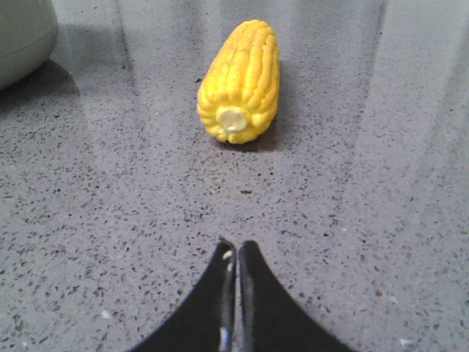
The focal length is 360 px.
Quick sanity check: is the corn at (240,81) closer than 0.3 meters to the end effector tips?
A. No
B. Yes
B
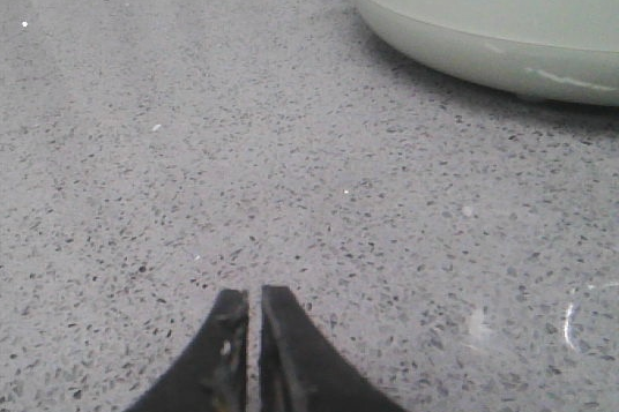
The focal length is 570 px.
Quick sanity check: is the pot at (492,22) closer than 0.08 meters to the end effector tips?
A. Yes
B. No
B
